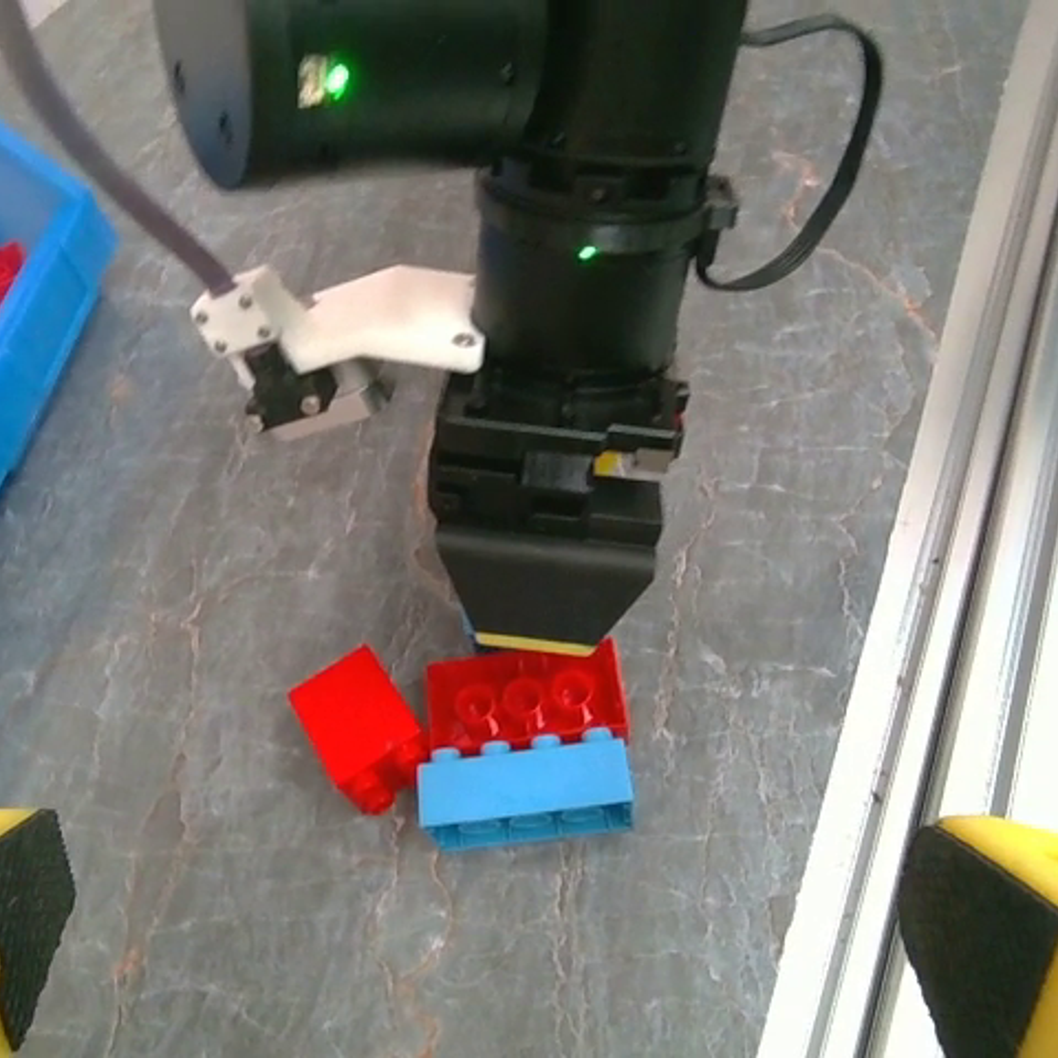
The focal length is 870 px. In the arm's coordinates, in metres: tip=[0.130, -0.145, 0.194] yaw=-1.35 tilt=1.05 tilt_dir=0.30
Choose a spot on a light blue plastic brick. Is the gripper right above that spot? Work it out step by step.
Light blue plastic brick: pixel (552, 792)
Spot straight below the gripper: (583, 1016)
Gap right in the image ~ -0.004 m
Gap up in the image ~ 0.055 m
Image right, in the arm's axes = (cos(yaw), sin(yaw)) = (cos(-1.35), sin(-1.35)) = (0.219, -0.976)
Image up, in the arm's axes = (-sin(yaw), cos(yaw)) = (0.976, 0.219)
Move = gap right * image right + gap up * image up = -0.004 * (0.219, -0.976) + 0.055 * (0.976, 0.219) = (0.053, 0.016) m
New position = tip + move = (0.130, -0.145) + (0.053, 0.016) = (0.183, -0.129) m
Length of the move = sqrt(0.053**2 + 0.016**2) = 0.055 m
Lined up (within 0.02 m)? 0.055 >= 0.02, so no
